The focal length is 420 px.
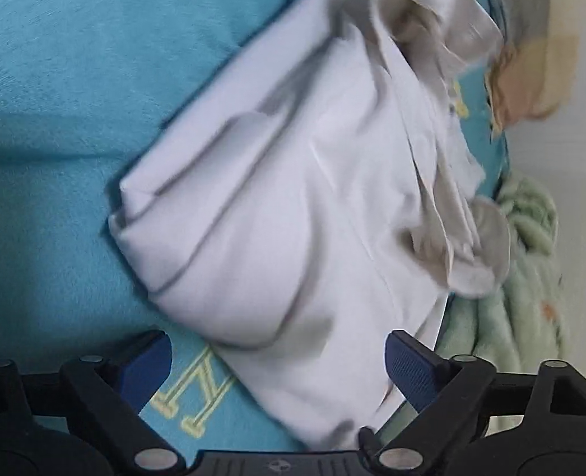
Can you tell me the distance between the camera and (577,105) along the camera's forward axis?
1.066 meters

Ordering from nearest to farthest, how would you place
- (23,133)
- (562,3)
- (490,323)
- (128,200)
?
(23,133) → (128,200) → (490,323) → (562,3)

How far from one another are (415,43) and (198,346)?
0.691 ft

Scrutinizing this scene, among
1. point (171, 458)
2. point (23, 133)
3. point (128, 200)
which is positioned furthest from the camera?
point (128, 200)

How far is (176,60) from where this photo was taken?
0.448ft

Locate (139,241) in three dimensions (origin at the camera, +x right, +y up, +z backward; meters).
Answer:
(-0.048, -0.001, -0.126)

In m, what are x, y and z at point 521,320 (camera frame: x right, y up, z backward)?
(0.353, -0.126, -0.570)

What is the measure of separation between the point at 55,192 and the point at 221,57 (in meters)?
0.085

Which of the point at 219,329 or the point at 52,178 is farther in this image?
the point at 219,329

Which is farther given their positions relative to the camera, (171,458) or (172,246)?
(172,246)

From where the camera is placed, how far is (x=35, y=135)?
0.099m

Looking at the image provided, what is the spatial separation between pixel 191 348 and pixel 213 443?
58 mm

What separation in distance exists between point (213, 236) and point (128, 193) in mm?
32

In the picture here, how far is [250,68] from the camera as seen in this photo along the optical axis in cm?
16.1

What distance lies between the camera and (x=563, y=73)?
90.5 cm

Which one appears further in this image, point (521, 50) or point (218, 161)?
point (521, 50)

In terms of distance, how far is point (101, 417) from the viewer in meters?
0.070

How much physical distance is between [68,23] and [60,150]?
0.128 feet

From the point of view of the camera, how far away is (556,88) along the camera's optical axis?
0.938m

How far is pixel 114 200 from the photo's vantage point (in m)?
0.126

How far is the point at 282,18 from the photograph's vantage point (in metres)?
0.174

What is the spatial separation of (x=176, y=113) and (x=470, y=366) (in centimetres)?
12.5

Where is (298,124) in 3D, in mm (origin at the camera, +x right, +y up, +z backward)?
(2, 45, -161)
